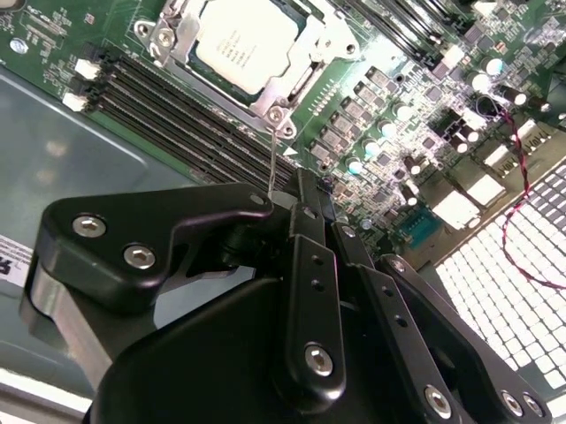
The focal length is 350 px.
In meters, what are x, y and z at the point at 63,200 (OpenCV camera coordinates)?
(-0.046, -0.002, 0.073)

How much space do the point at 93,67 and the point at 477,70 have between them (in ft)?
0.665

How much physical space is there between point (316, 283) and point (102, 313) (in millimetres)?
46

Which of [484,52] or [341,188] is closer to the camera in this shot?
[484,52]

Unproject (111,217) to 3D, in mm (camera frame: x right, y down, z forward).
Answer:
(-37, 2, 75)

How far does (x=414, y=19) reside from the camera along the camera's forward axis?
175 mm

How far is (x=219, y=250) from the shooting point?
0.105m

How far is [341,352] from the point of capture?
67mm

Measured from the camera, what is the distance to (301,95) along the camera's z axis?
194mm

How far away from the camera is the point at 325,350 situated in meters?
0.066

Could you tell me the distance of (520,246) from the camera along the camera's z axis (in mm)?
173

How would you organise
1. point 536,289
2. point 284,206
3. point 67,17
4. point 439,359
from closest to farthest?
1. point 439,359
2. point 284,206
3. point 536,289
4. point 67,17

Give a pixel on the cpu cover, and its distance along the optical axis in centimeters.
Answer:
(304, 78), 18.8 centimeters

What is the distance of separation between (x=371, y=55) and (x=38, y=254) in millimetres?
178

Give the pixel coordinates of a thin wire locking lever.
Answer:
(273,159)

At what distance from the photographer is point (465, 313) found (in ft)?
0.589

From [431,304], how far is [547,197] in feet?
0.392

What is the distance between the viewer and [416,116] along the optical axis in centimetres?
20.3

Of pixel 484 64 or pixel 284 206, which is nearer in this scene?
pixel 284 206
